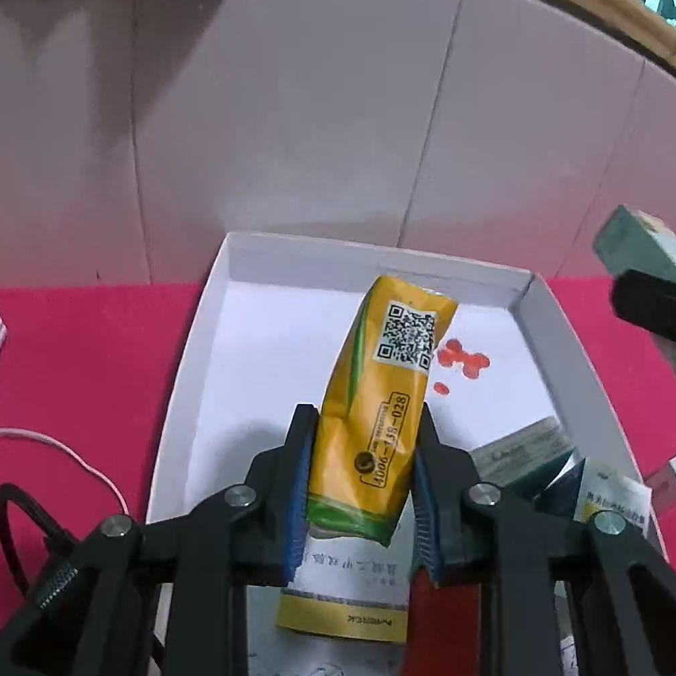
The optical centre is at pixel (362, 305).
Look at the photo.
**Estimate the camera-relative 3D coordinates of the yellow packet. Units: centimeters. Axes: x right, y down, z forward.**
[0.6, 2.5, 10.2]

